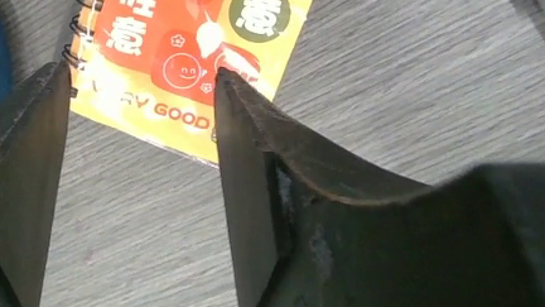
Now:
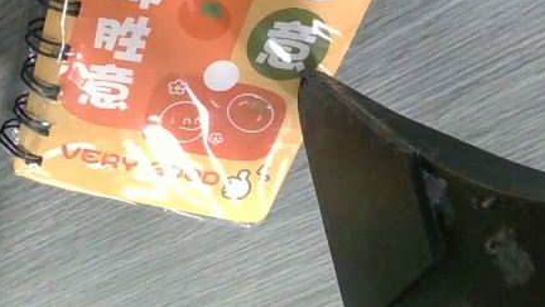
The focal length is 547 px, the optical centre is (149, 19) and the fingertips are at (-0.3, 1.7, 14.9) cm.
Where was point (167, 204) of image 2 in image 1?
[168, 143]
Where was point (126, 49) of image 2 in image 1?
[142, 7]
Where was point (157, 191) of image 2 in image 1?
[161, 130]
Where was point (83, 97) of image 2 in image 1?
[110, 42]
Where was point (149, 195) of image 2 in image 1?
[155, 133]
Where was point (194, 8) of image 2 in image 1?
out of view
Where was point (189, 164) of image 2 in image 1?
[186, 108]
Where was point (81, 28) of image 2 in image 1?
out of view
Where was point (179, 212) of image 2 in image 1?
[178, 151]
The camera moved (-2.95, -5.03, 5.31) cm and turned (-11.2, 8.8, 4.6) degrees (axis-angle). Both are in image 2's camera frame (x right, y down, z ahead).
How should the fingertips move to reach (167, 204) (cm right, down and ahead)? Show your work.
In image 1: (168, 143)
Lens distortion: small
Without the rotation = (168, 143) rotated by (11.2, -8.8, -4.6) degrees = (90, 36)
Shift in y = 36 − 204 = -168 px
Pixels from centre = 36 − 19 = 17 px
Depth = (focal length × move down − pixels from centre × move ahead) / shift = (547 × (-5.03) − 17 × 5.31) / (-168) = (-2751.41 − 90.27) / (-168) = -2841.68 / (-168) = 16.9 cm
Right of the camera = (x − centre x) × depth / focal length = (167 − 149) × 16.9 / 547 = 0.6 cm
Down from the camera = (y − centre y) × depth / focal length = (204 − 19) × 16.9 / 547 = 5.7 cm
Offset = (right, down, depth) − fingertips = (0.6, 5.7, 16.9) − (-0.3, 1.7, 14.9) = (0.9, 4.0, 2.0) cm
Would closing now pinch that exact spot? no
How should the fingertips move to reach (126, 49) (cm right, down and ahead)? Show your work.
In image 1: (142, 7)
Lens distortion: small
Without the rotation = (142, 7) rotated by (11.2, -8.8, -4.6) degrees = (50, -99)
Shift in y = -99 − 49 = -148 px
Pixels from centre = -99 − 19 = -118 px
Depth = (focal length × move down − pixels from centre × move ahead) / shift = (547 × (-5.03) − (-118) × 5.31) / (-148) = (-2751.41 − (-626.58)) / (-148) = -2124.83 / (-148) = 14.4 cm
Right of the camera = (x − centre x) × depth / focal length = (126 − 149) × 14.4 / 547 = -0.6 cm
Down from the camera = (y − centre y) × depth / focal length = (49 − 19) × 14.4 / 547 = 0.8 cm
Offset = (right, down, depth) − fingertips = (-0.6, 0.8, 14.4) − (-0.3, 1.7, 14.9) = (-0.3, -0.9, -0.5) cm
Would closing now pinch that exact spot? maybe
